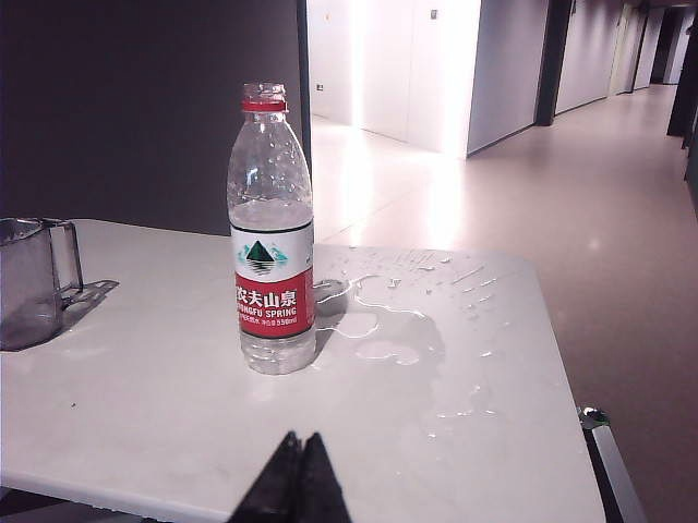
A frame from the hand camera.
- farther from lens, the bottle at pixel (273,234) or the spot at pixel (55,312): the spot at pixel (55,312)
- direct distance the bottle at pixel (273,234)–the spot at pixel (100,250): 0.428 metres
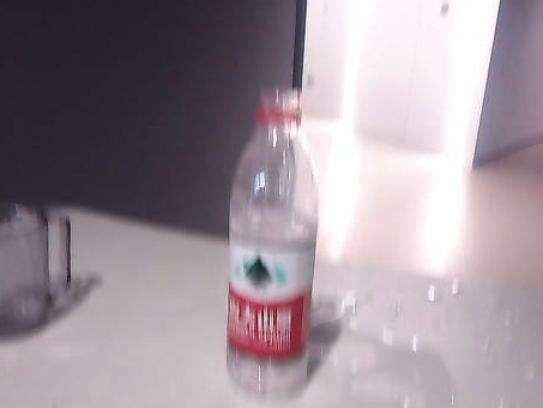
- farther from lens, the bottle at pixel (270,256) or the mug at pixel (7,269): the mug
- direct distance the spot at pixel (120,285)–the mug at pixel (7,269): 0.162 metres
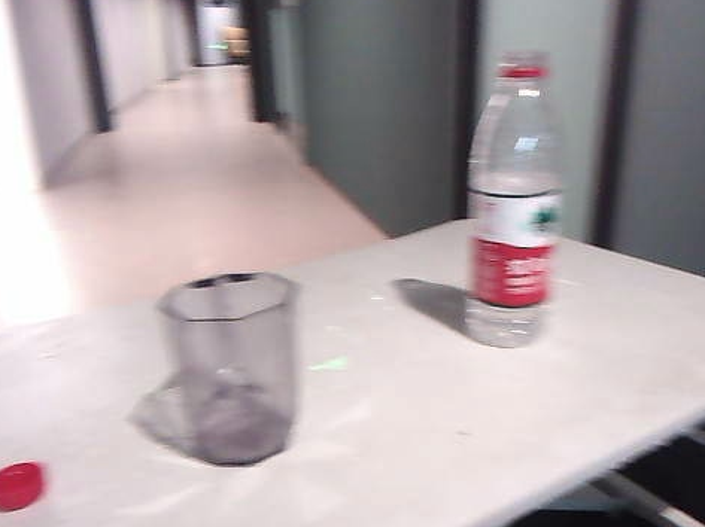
- farther from lens, the bottle at pixel (511,207) or the mug at pixel (230,365): the bottle
- direct distance the cap at pixel (14,486)–the mug at pixel (230,365): 0.145 metres
